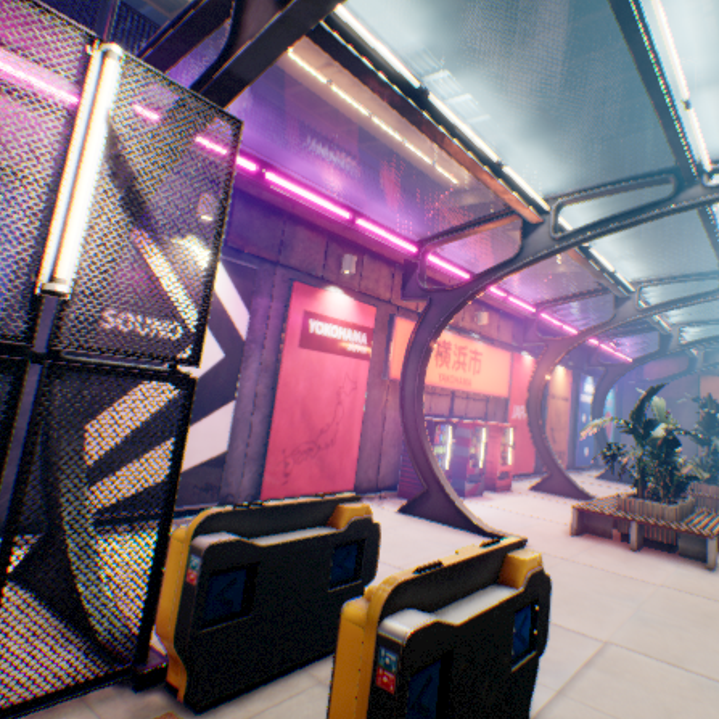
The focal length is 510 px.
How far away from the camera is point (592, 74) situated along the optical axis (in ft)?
59.1

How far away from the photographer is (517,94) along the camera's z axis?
690 inches

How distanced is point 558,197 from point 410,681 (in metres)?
9.44

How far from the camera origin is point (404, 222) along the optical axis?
13.4 m

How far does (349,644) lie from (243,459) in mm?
7285

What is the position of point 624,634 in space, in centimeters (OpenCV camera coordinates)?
(318, 324, 616)

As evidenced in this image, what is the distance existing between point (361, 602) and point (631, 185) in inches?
356

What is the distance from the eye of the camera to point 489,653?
3.64 metres

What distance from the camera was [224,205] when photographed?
4.81m

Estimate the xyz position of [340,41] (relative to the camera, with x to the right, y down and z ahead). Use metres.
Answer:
(-0.21, -3.66, 5.62)

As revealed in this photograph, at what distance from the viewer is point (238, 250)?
9.74 metres

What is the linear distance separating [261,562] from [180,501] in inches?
198

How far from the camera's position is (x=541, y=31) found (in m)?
16.2

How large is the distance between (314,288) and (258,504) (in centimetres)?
681

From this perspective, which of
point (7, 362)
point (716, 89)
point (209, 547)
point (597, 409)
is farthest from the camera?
point (716, 89)

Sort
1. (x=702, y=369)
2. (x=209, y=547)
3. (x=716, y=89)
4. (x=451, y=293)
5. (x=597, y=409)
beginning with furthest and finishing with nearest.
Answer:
(x=716, y=89) > (x=702, y=369) > (x=597, y=409) > (x=451, y=293) > (x=209, y=547)

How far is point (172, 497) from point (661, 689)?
4.91 metres

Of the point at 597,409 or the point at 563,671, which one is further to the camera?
the point at 597,409

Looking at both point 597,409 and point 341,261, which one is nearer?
point 341,261

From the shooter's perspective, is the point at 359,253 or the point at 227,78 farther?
the point at 359,253

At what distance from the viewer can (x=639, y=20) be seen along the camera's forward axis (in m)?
5.32

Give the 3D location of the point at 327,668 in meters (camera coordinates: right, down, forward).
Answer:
(-0.25, 2.74, 4.96)

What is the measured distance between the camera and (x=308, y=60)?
57.9ft
